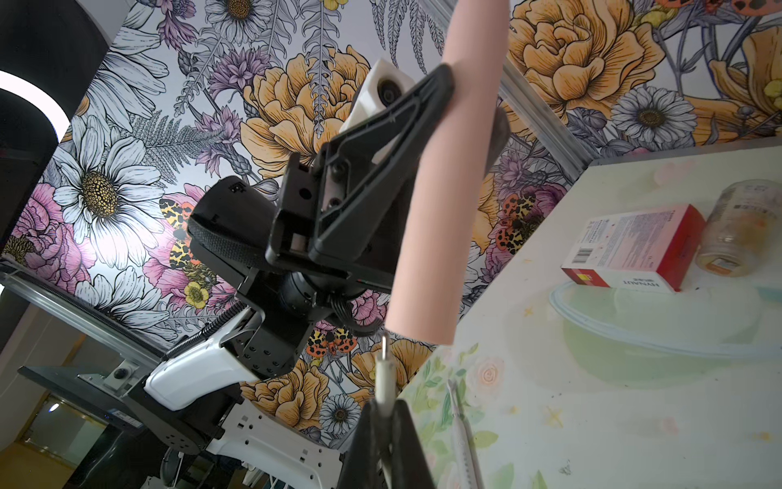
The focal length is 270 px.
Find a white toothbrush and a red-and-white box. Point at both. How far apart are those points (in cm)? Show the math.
White toothbrush: pixel (465, 464), depth ≈ 40.9 cm
Red-and-white box: pixel (633, 250), depth ≈ 36.4 cm
Gap across the image ≈ 36.5 cm
Depth gap = 40.9 - 36.4 = 4.5 cm
Straight-line distance = √(gap across the image² + depth gap²) = √(36.5² + 4.5²) = 36.8 cm
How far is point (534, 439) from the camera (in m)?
0.370
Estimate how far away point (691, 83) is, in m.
0.394
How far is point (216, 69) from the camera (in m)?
0.588
